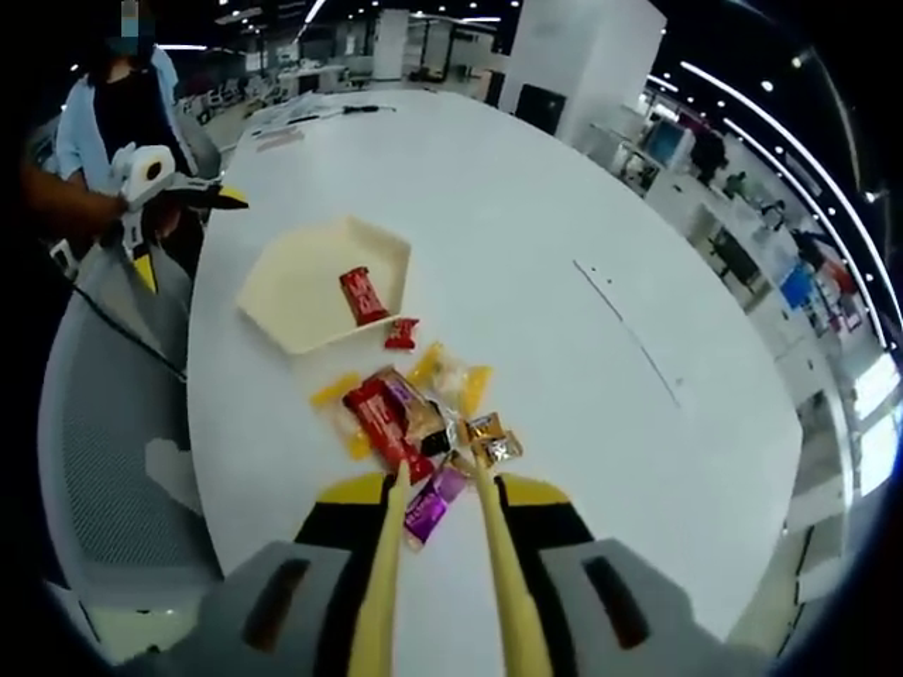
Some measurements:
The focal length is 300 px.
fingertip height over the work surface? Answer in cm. 13.2
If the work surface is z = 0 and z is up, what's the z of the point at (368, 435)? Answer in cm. 1.7
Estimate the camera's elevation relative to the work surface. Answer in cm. 26.6
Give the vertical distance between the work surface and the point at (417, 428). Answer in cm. 2.4
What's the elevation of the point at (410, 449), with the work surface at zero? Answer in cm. 1.9
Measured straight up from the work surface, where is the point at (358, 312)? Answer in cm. 1.5
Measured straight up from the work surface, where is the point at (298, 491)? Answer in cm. 0.0
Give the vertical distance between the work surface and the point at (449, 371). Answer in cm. 2.0
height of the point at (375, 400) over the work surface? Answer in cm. 3.0
